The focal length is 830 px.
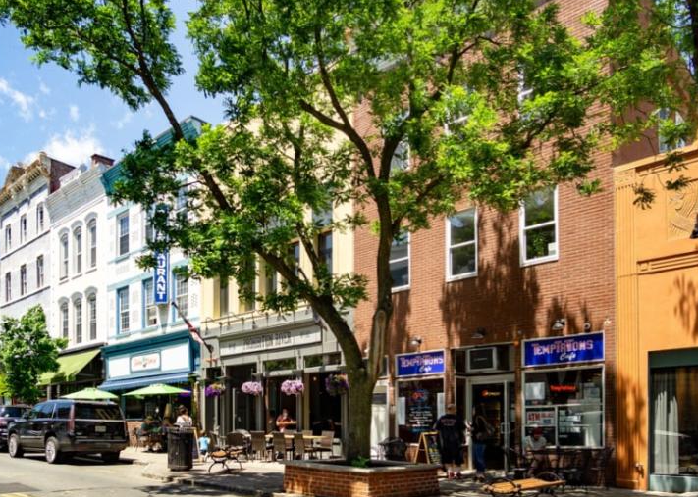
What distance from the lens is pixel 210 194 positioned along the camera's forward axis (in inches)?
653

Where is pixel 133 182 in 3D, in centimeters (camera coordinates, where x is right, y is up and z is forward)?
(-410, 125, 1559)

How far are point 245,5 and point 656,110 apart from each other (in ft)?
25.3

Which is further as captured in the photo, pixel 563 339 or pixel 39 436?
pixel 39 436

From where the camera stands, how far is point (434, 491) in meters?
15.2

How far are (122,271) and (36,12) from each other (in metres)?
20.7

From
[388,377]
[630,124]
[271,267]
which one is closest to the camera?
[630,124]

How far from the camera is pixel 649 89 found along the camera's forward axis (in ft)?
41.4

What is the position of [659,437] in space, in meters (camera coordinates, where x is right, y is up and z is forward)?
(5.78, -3.53, 15.96)

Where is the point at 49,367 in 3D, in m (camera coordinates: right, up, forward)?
(-13.53, -5.37, 37.13)

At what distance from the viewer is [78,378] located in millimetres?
37025

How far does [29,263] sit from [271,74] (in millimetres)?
34140

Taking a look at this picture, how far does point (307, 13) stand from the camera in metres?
13.8

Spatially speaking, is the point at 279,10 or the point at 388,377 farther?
the point at 388,377

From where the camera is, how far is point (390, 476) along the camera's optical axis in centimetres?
1448

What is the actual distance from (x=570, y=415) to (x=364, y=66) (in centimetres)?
836

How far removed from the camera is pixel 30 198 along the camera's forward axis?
147 ft

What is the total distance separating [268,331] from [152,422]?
7633 mm

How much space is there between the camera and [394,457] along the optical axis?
20.0 metres

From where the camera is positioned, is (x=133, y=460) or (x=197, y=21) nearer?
(x=197, y=21)

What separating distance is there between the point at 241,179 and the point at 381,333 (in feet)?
13.9

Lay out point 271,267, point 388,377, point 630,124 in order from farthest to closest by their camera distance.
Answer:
point 388,377 → point 271,267 → point 630,124

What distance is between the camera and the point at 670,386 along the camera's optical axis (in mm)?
15911
